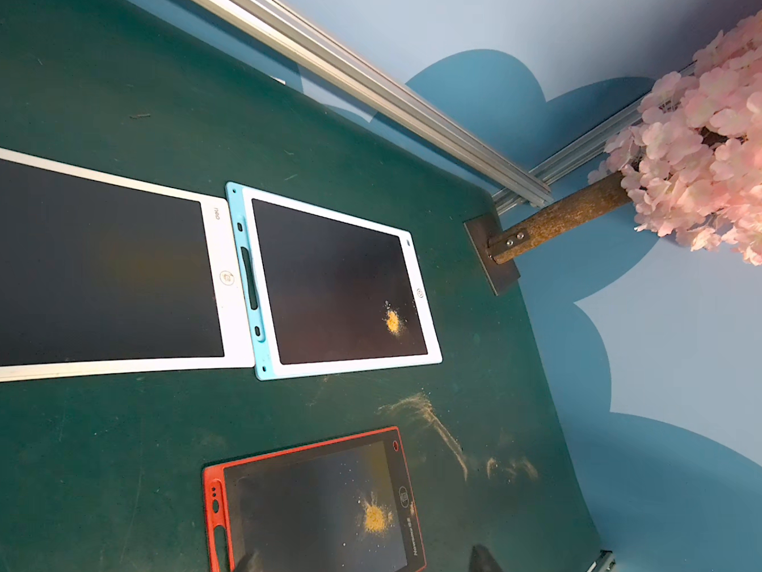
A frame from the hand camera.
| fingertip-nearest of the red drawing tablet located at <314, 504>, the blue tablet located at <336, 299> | the red drawing tablet |
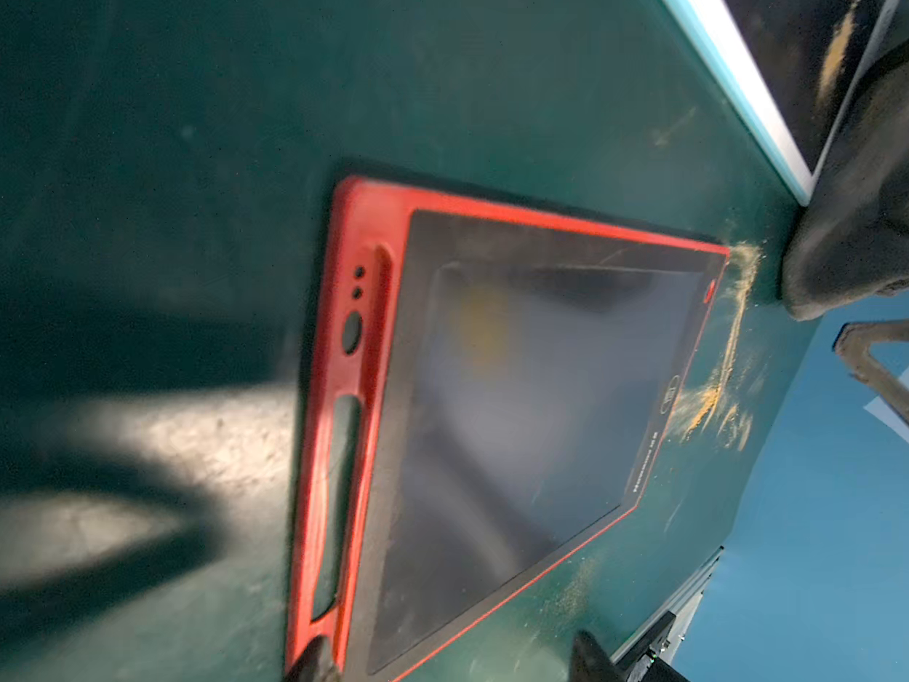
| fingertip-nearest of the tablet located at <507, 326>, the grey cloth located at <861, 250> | the tablet |
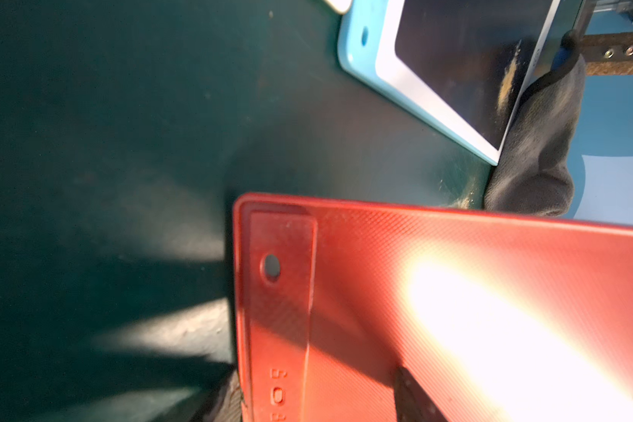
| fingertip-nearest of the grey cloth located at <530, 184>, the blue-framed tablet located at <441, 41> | the blue-framed tablet |
